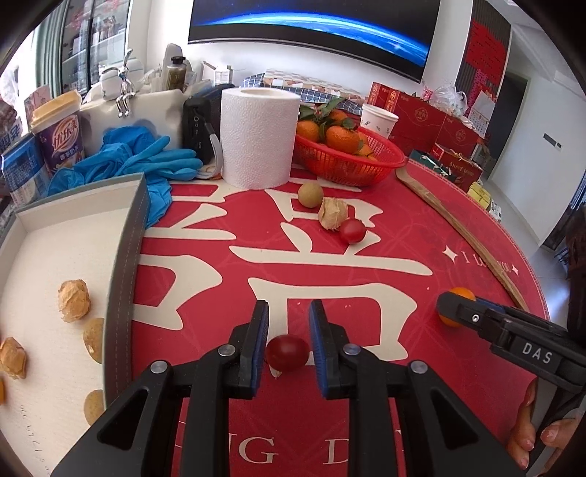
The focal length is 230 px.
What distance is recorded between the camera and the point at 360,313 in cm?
15.0

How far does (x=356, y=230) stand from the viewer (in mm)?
184

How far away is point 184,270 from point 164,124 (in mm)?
179

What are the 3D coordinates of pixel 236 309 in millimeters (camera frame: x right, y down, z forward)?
(-33, 38, 139)

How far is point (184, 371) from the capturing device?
6.9 cm

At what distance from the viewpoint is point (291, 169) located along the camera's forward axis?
272 mm

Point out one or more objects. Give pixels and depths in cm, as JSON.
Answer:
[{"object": "red tabletop", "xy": [421, 235], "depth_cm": 22.6}, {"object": "cherry tomato", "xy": [286, 353], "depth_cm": 10.6}, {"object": "husk", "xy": [332, 214], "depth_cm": 18.9}, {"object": "tan fruit", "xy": [310, 195], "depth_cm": 20.6}, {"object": "white tray", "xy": [126, 257], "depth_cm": 12.0}]

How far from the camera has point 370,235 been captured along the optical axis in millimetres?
209

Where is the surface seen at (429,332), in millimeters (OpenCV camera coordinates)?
(113, 65, 144)

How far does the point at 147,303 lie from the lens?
0.422ft

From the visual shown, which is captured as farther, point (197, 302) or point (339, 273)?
point (339, 273)

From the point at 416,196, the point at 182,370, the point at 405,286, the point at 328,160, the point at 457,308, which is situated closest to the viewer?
the point at 182,370

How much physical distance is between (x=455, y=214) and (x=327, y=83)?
5.234ft

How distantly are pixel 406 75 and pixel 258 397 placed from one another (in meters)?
2.10

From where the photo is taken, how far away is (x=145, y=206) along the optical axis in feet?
0.55

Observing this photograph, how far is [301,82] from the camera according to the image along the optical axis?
120.3 centimetres

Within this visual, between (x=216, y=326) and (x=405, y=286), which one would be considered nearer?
(x=216, y=326)

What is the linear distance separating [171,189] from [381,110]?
383 mm
